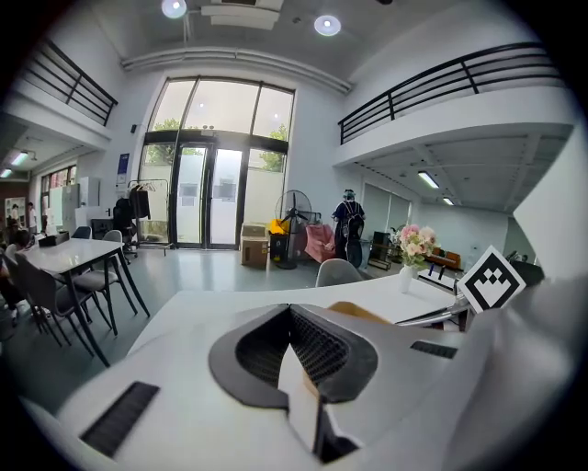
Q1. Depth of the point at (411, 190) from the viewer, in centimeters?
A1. 461.8

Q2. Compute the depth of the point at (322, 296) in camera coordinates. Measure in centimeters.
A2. 48.0

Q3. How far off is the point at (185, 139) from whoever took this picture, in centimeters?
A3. 227.8

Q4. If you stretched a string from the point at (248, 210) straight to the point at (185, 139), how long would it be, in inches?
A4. 89.0

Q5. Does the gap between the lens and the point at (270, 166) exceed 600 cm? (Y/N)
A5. N

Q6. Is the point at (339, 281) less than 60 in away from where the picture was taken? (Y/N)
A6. Y

